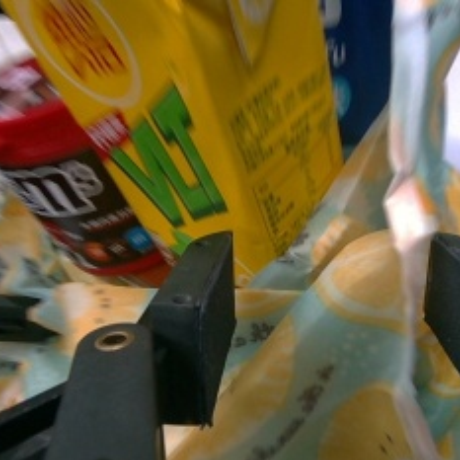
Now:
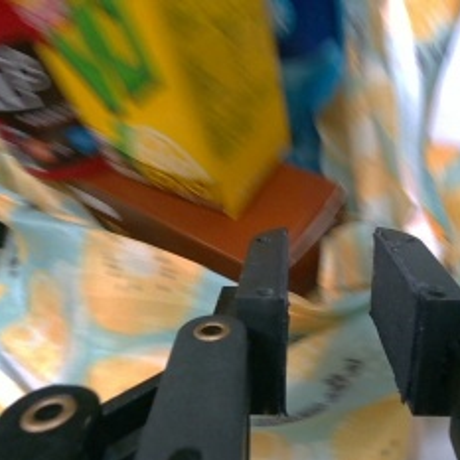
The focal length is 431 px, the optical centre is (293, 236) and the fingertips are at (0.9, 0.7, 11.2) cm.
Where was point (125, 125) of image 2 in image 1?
[181, 232]
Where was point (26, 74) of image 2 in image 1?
[81, 181]
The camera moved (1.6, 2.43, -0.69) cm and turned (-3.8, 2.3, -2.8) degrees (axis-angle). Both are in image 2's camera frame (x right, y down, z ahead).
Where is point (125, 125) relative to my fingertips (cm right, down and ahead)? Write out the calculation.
Match in image 1: (181, 232)
Lens distortion: small
Corrected for the turn = (181, 232) rotated by (3.8, -2.3, 2.8) degrees = (163, 197)
Parallax in y = 197 - 125 = 72 px
Pixels from centre = 197 - 236 = -39 px
Depth = (focal length × move down - pixels from centre × move ahead) / parallax = (431 × 2.43 - (-39) × (-0.69)) / 72 = (1047.33 - 26.91) / 72 = 1020.42 / 72 = 14.2 cm
Right of the camera = (x - centre x) × depth / focal length = (125 - 293) × 14.2 / 431 = -5.5 cm
Down from the camera = (y - centre y) × depth / focal length = (125 - 236) × 14.2 / 431 = -3.7 cm
Offset = (right, down, depth) - fingertips = (-5.5, -3.7, 14.2) - (0.9, 0.7, 11.2) = (-6.4, -4.4, 3.0) cm
Would the fingertips close on that exact spot? no
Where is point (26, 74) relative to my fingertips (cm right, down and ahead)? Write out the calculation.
Match in image 1: (81, 181)
Lens distortion: small
Corrected for the turn = (81, 181) rotated by (3.8, -2.3, 2.8) degrees = (60, 139)
Parallax in y = 139 - 74 = 65 px
Pixels from centre = 139 - 236 = -97 px
Depth = (focal length × move down - pixels from centre × move ahead) / parallax = (431 × 2.43 - (-97) × (-0.69)) / 65 = (1047.33 - 66.93) / 65 = 980.4 / 65 = 15.1 cm
Right of the camera ≈ -9.5 cm
Down from the camera ≈ -5.8 cm
Offset = (right, down, depth) - fingertips = (-9.5, -5.8, 15.1) - (0.9, 0.7, 11.2) = (-10.4, -6.5, 3.9) cm
Would the fingertips close on that exact spot? no
